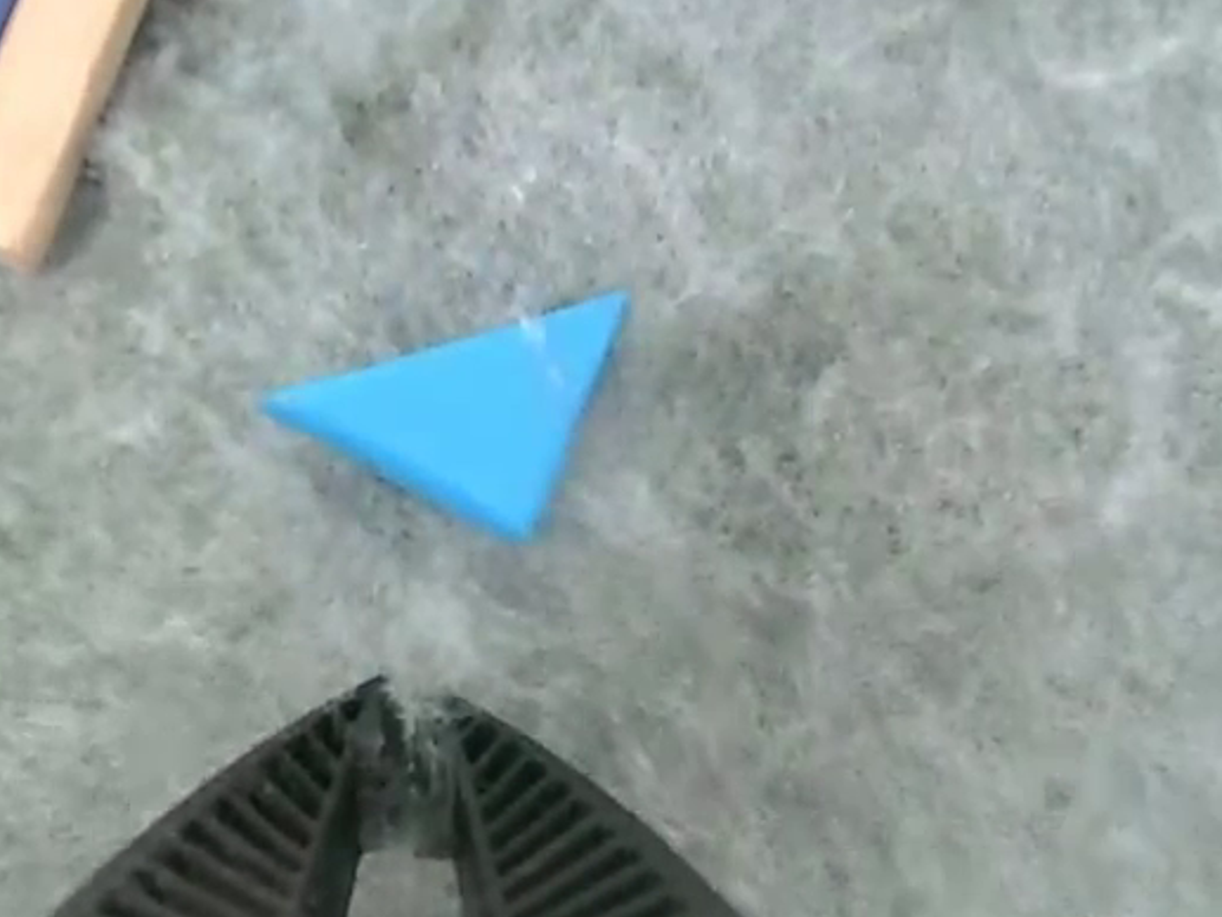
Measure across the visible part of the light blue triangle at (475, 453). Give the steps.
Physical span ≈ 2.3 cm
Opposite edges: (443, 342), (499, 533)
Span in the image = √((499 - 443)² + (533 - 342)²) = 199 px
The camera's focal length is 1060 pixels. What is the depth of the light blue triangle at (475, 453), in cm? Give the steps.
Depth = focal length · physical span / span in the image = 1060 · 2.3 / 199 = 12.3 cm
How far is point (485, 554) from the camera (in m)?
0.135
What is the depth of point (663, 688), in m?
0.141
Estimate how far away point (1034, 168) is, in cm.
15.4
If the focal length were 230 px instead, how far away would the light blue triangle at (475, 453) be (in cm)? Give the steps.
Depth = focal length · physical span / span in the image = 230 · 2.3 / 199 = 2.7 cm
